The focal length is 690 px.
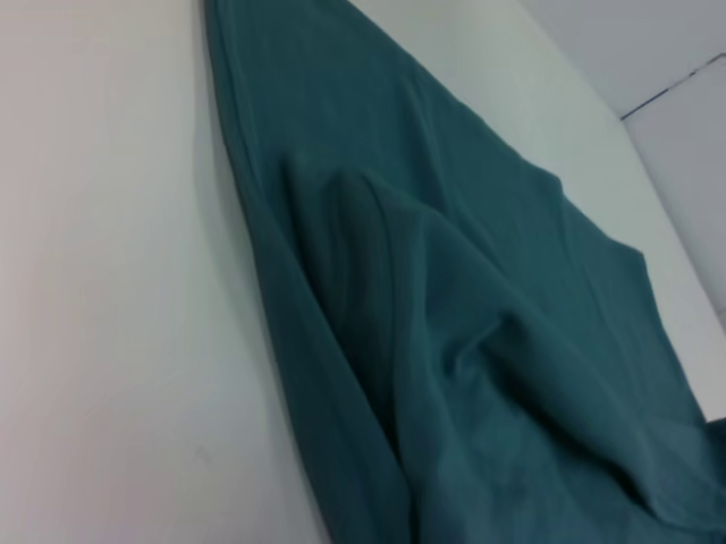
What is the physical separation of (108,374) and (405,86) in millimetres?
313

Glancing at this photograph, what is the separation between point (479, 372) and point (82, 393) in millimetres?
189

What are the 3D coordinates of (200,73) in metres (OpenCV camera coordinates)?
(-0.063, -0.083, 0.283)

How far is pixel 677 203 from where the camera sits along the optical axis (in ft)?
3.44

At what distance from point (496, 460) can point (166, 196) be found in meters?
0.17

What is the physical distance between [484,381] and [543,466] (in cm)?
5.0

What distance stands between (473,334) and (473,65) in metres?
0.39

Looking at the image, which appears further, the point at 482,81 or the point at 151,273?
the point at 482,81

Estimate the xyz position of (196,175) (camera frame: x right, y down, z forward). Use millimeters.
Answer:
(-57, -36, 247)

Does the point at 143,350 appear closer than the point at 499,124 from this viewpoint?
Yes

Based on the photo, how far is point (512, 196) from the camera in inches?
19.93

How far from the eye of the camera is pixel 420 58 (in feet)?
1.69

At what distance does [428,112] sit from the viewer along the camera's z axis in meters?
0.45

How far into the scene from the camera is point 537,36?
938 mm

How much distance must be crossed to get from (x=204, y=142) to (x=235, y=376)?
3.80 inches

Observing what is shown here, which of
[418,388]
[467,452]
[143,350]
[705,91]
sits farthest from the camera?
[705,91]

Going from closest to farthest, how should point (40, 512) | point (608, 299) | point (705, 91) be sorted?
point (40, 512) → point (608, 299) → point (705, 91)

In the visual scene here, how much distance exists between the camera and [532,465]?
1.038 feet

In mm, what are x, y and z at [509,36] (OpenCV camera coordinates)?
(176, -276, 798)

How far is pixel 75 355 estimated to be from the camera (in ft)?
0.57

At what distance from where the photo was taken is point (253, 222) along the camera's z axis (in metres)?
0.25

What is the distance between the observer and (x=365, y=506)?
0.22m

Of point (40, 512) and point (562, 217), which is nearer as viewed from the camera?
point (40, 512)
